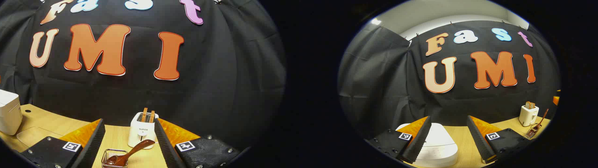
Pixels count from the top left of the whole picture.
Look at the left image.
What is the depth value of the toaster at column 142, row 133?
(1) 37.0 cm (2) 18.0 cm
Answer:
1
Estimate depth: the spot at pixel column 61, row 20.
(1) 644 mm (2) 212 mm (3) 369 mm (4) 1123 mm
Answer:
3
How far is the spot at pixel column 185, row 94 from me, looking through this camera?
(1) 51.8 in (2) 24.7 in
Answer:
2
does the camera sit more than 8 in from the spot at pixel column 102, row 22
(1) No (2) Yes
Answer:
2
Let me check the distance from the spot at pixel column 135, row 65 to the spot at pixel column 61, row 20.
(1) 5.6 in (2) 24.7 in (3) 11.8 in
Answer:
2
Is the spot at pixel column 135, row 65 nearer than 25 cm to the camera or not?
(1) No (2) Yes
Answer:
1
